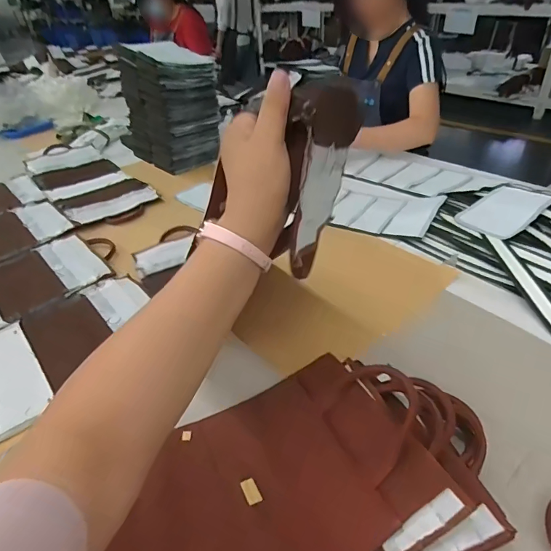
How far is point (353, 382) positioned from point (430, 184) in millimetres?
750

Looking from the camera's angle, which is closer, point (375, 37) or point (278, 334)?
point (278, 334)

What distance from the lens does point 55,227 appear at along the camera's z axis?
3.449ft

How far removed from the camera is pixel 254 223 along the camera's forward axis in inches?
12.35

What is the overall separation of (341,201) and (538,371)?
58.3 cm

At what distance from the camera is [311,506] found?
43.9cm

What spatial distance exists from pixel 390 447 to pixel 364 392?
0.263 ft

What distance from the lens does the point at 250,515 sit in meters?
0.439

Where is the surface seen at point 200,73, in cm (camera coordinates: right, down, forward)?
(-21.8, -58.9, 119.5)

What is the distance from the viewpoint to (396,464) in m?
0.442

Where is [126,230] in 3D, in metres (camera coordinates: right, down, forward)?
(-0.364, -0.109, 0.998)

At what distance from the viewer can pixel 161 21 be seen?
224.8cm

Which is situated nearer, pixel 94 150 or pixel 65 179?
pixel 65 179

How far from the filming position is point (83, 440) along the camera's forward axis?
27.8 cm

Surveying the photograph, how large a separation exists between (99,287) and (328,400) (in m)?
0.531

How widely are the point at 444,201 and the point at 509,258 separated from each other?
0.234 m

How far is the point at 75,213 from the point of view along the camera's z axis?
1071 millimetres

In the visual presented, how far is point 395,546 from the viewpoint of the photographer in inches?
15.64

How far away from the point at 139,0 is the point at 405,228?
7.089 ft

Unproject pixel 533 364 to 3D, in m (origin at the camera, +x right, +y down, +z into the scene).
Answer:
(0.393, 0.135, 0.622)

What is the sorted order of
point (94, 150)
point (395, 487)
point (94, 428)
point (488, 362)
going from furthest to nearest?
point (94, 150) → point (488, 362) → point (395, 487) → point (94, 428)

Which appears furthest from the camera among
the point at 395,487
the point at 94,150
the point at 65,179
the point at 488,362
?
the point at 94,150
